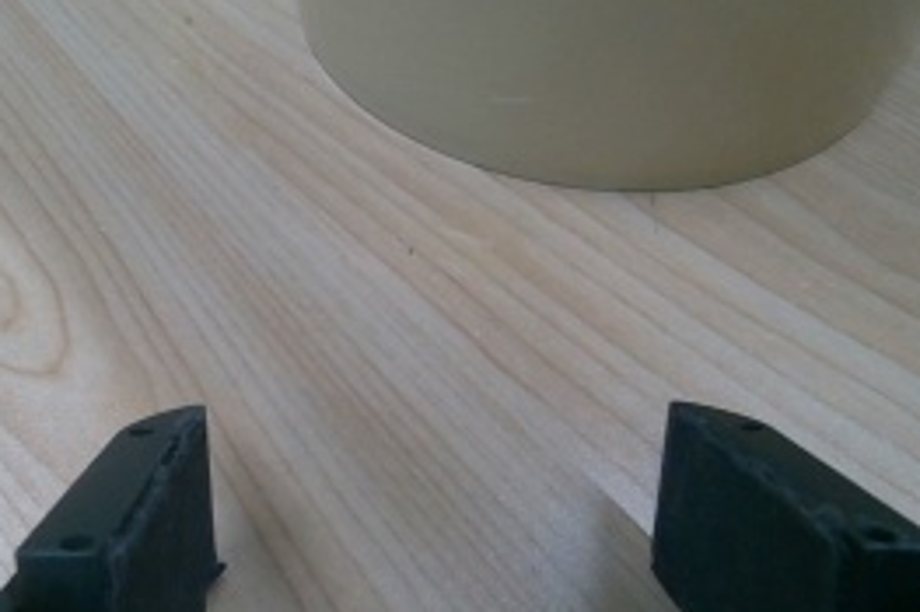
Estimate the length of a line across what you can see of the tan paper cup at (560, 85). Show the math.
True size ≈ 10.3 cm
Endpoints: (341, 85), (883, 85)
Apparent size = 883 − 341 = 542 px
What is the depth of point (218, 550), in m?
0.108
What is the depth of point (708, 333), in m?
0.126
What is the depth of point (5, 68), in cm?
16.3
